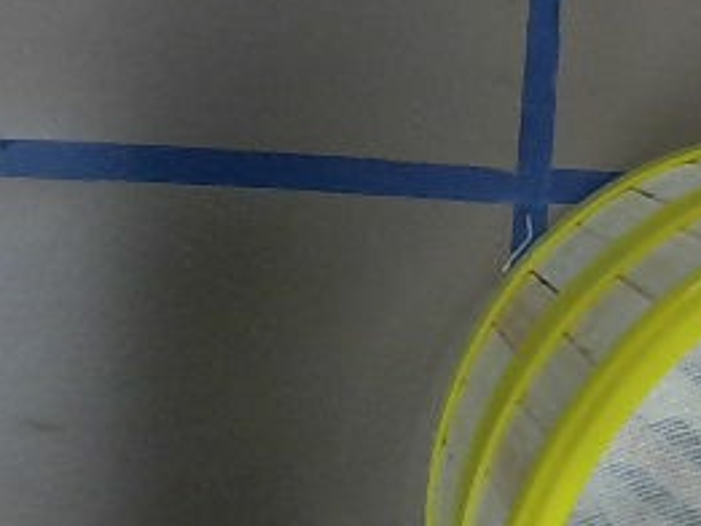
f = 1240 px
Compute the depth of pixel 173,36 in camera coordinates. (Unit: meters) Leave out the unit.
0.342
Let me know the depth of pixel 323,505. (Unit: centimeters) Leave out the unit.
36.4
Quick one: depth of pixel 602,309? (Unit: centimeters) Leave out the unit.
26.9
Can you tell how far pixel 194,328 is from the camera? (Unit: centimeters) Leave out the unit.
35.5
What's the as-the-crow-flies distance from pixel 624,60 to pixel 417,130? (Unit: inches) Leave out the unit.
2.4
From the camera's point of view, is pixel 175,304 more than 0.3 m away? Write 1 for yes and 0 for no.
1
